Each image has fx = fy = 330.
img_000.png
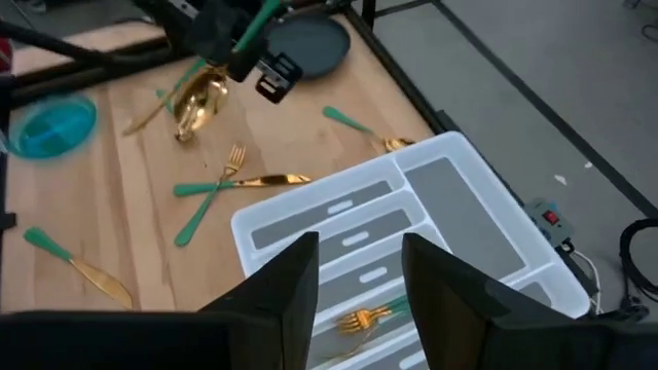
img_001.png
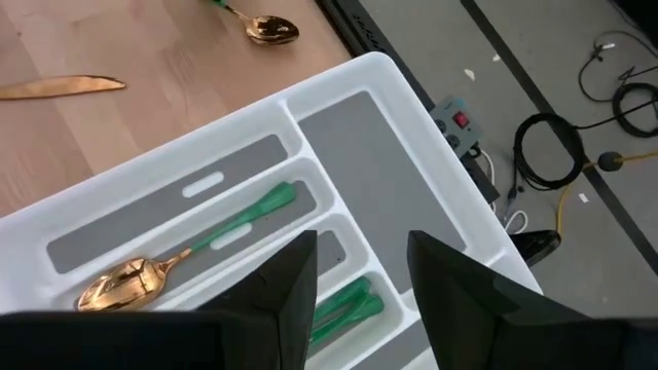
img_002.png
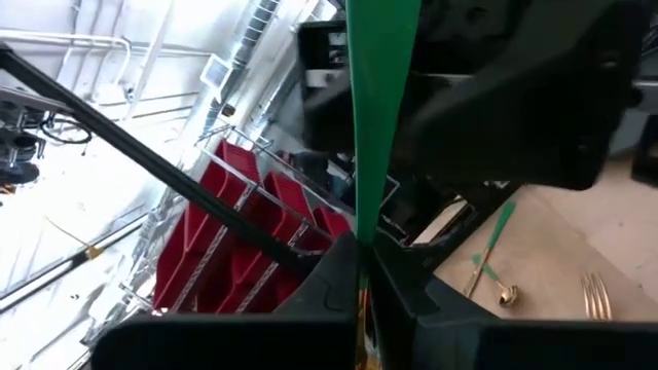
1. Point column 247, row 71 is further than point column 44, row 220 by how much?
Point column 247, row 71 sits 1.48 metres further back.
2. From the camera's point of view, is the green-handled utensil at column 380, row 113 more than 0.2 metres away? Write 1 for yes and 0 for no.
0
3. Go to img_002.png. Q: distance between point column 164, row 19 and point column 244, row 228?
The distance is about 3.23 metres.
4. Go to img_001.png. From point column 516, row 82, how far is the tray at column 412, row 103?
My estimate is 1.44 metres.
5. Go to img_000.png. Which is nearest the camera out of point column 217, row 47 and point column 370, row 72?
Point column 217, row 47 is closer.
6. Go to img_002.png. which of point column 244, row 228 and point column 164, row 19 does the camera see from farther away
It would be point column 164, row 19.
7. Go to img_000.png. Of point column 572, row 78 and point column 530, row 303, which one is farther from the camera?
Point column 572, row 78, by depth.
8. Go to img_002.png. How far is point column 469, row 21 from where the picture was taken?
0.14 metres.
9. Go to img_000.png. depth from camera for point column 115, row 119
The depth is 0.64 metres.
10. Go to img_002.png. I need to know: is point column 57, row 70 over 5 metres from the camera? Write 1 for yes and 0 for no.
0
